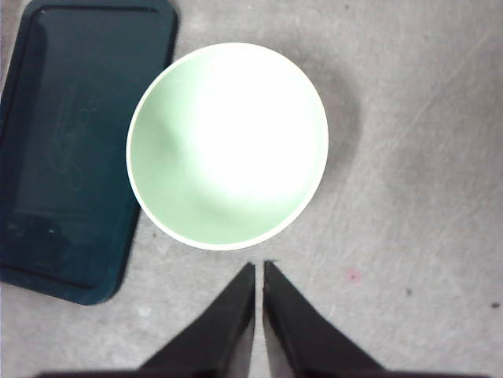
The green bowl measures 138 millimeters across.
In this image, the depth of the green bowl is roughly 289 millimeters.
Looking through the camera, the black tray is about 312 millimeters away.
